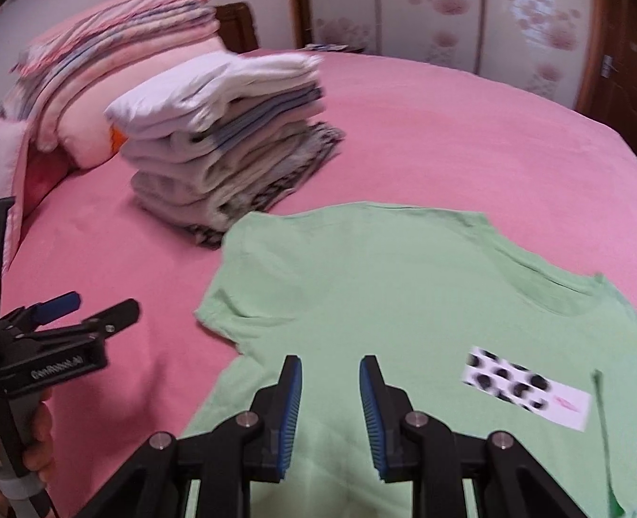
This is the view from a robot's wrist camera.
The pink bed at x=470, y=127 is how far from the camera? Answer: 0.510 m
Depth ordering question: the spot at pixel x=372, y=276 in front of the spot at pixel x=154, y=443 relative to the camera? Answer: No
the camera and the spot at pixel x=290, y=238 less than 0.6 m apart? Answer: Yes
The spot at pixel x=272, y=477 vs the spot at pixel x=303, y=109, which is nearer the lens? Answer: The spot at pixel x=272, y=477
